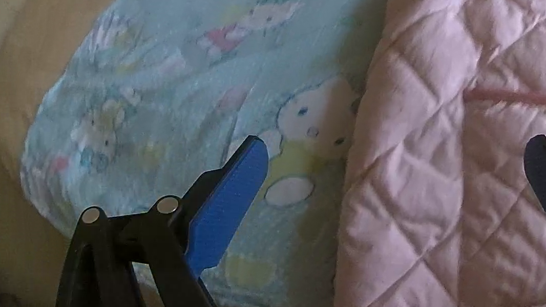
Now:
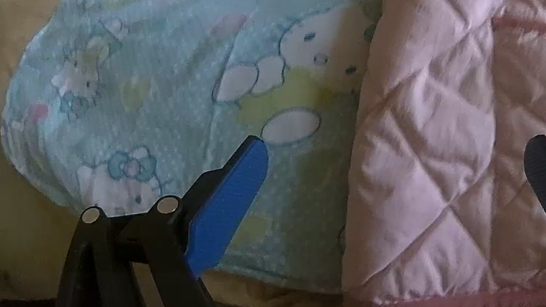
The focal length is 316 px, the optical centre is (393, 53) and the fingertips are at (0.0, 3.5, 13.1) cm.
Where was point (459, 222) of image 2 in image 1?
[430, 271]
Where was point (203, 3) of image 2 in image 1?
[208, 75]
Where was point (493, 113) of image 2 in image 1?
[461, 179]
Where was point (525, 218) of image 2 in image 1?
[488, 268]
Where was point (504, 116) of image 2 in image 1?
[471, 180]
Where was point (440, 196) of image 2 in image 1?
[413, 250]
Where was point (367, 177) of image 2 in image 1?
[351, 236]
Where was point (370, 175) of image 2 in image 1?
[353, 235]
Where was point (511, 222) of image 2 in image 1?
[476, 271]
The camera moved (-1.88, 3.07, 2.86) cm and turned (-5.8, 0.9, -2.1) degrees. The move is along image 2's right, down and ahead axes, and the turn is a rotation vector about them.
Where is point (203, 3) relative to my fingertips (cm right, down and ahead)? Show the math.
Same point in image 1: (208, 75)
Lens distortion: too large to triangulate
Estimated depth ≈ 23.6 cm
Right of the camera ≈ -16.5 cm
Down from the camera ≈ -4.3 cm
From the fingertips = (right, down, depth) − fingertips = (-16.5, -4.3, 23.6) − (0.0, 3.5, 13.1) = (-16.5, -7.8, 10.5) cm
Is that point where the fingertips would close? no
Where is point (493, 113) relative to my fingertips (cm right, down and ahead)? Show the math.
Same point in image 1: (461, 179)
Lens distortion: small
Corrected for the turn = (461, 179) rotated by (5.8, -0.9, 2.1) degrees = (450, 145)
Disparity in x = 450 − 493 = -43 px
Pixels from centre = 450 − 393 = 57 px
Depth = (focal length × move right − pixels from centre × move ahead) ÷ disparity = (316 × (-1.88) − 57 × 2.86) ÷ (-43) = (-594.08 − 163.02) ÷ (-43) = -757.1 ÷ (-43) = 17.6 cm
Right of the camera ≈ 5.8 cm
Down from the camera ≈ 3.5 cm
From the fingertips = (right, down, depth) − fingertips = (5.8, 3.5, 17.6) − (0.0, 3.5, 13.1) = (5.8, 0.0, 4.5) cm
Is that point where the fingertips would close? no
